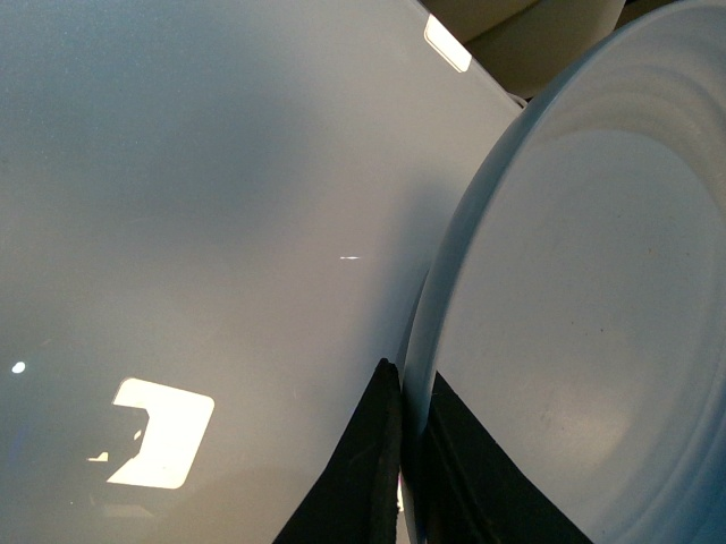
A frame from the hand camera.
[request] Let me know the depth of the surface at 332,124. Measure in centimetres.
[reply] 41.3 centimetres
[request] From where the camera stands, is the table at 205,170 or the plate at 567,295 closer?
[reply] The plate
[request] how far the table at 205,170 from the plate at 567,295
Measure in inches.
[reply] 11.5 inches
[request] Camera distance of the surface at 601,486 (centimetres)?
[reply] 16.1 centimetres
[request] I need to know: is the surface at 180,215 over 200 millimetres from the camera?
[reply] Yes
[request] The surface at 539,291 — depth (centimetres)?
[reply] 12.8 centimetres
